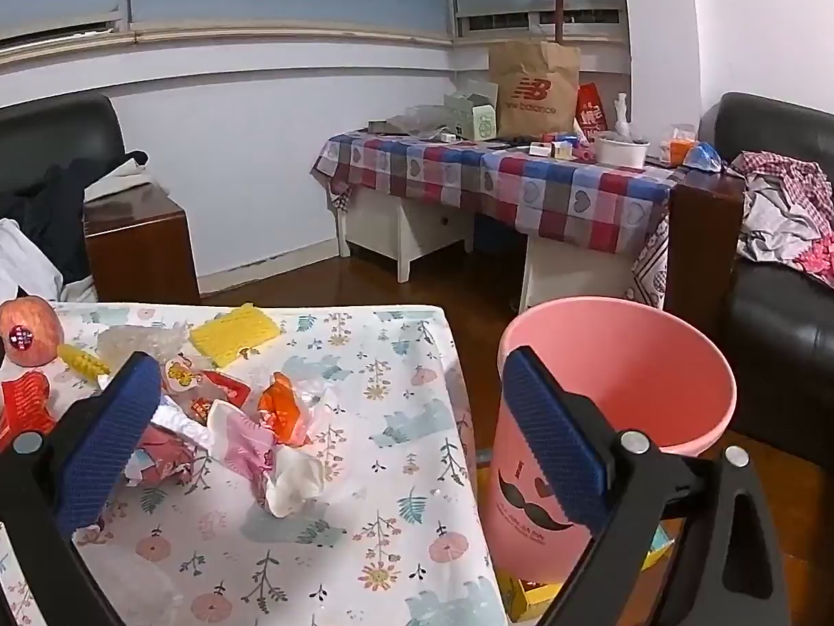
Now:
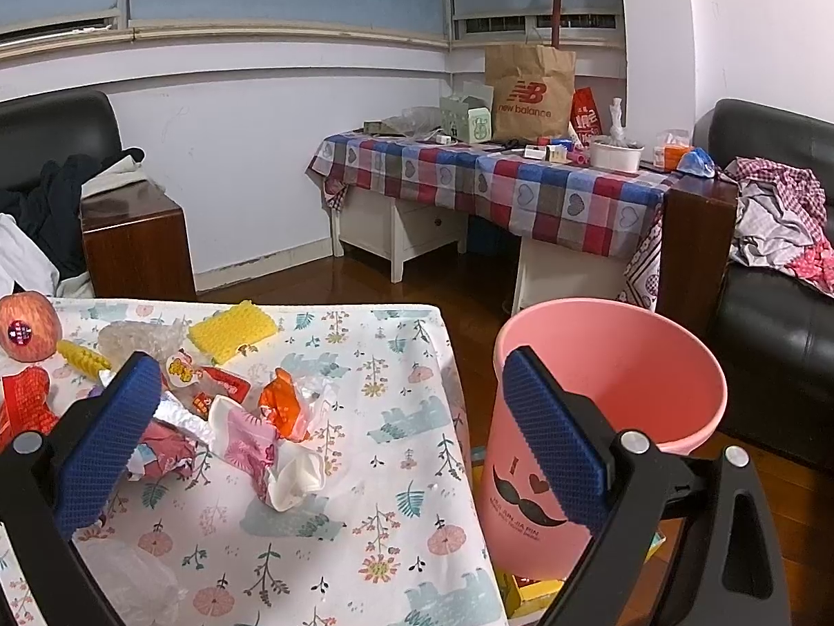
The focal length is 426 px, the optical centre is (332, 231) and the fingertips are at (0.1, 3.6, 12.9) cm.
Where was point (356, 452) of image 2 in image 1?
[357, 457]
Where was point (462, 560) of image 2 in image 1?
[464, 567]
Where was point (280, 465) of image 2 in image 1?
[279, 471]
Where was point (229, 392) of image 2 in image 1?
[228, 396]
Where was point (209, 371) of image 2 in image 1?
[209, 375]
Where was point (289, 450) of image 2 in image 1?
[288, 456]
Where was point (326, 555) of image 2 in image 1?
[326, 562]
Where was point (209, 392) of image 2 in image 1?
[208, 396]
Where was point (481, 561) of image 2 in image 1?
[483, 569]
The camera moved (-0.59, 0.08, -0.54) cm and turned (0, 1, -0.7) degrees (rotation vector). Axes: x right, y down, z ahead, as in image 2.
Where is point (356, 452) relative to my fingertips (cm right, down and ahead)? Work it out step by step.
Match in image 1: (357, 457)
Lens distortion: too large to triangulate
Estimated depth ≈ 27.7 cm
Right of the camera ≈ 1.7 cm
Down from the camera ≈ 15.9 cm
From the fingertips = (right, down, depth) - fingertips = (1.7, 15.9, 27.7) - (0.1, 3.6, 12.9) = (1.6, 12.3, 14.8) cm
Between the fingers? no
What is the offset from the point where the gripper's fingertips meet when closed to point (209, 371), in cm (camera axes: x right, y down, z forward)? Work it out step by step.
Match in image 1: (209, 375)
Lens distortion: small
With the camera's turn undone = (209, 375) rotated by (0, -1, 0.7) degrees = (199, 374)
Shift in x = 199 - 209 = -10 px
Pixels from centre = 199 - 332 = -133 px
Depth = (focal length * move right - pixels from centre * move ahead) / shift = (426 * (-0.59) - (-133) * (-0.54)) / (-10) = (-251.34 - 71.82) / (-10) = -323.16 / (-10) = 32.3 cm
Right of the camera ≈ -10.0 cm
Down from the camera ≈ 11.4 cm
From the fingertips = (right, down, depth) - fingertips = (-10.0, 11.4, 32.3) - (0.1, 3.6, 12.9) = (-10.1, 7.8, 19.4) cm
Between the fingers? no
